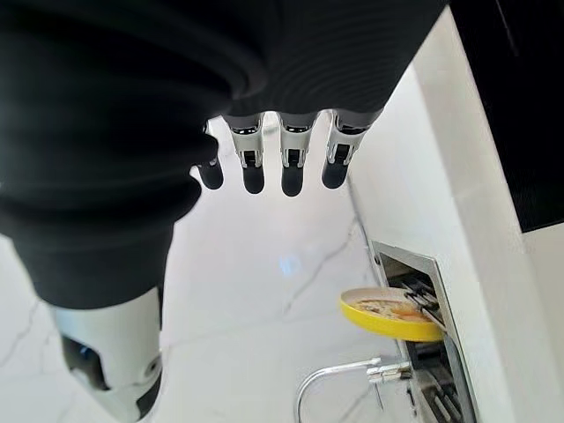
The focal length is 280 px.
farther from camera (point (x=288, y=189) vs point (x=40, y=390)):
point (x=40, y=390)
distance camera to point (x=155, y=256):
6 cm
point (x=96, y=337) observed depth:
6 cm
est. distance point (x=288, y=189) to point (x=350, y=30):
13 cm
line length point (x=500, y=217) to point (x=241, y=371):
67 cm
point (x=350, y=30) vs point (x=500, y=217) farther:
point (x=500, y=217)
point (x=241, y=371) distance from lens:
70 cm
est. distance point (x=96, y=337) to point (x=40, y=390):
91 cm
